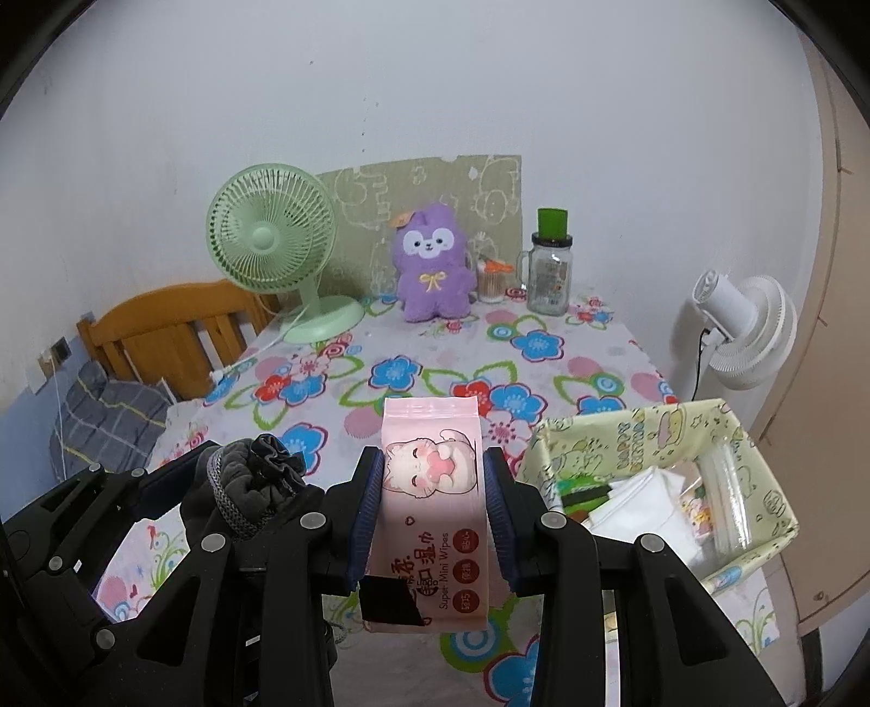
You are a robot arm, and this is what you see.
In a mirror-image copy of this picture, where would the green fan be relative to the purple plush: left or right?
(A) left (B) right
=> B
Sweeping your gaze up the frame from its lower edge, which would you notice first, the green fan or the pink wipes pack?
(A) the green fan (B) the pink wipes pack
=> B
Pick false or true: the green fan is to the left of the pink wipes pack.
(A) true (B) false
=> A
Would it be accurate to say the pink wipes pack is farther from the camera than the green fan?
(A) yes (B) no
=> B
